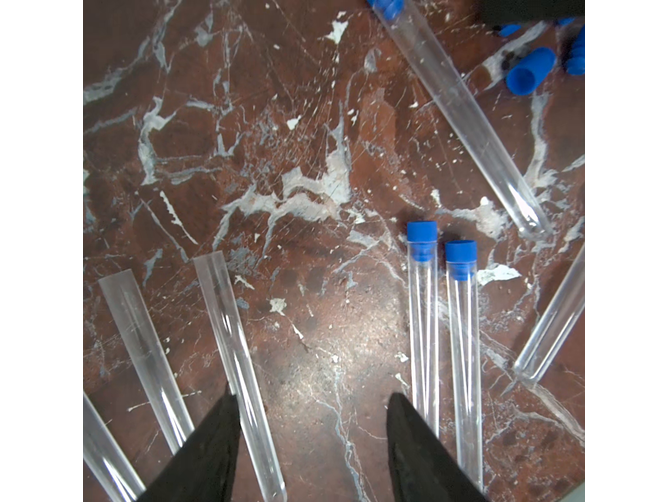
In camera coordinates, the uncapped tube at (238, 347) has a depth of 6 in.
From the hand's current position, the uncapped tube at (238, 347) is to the left.
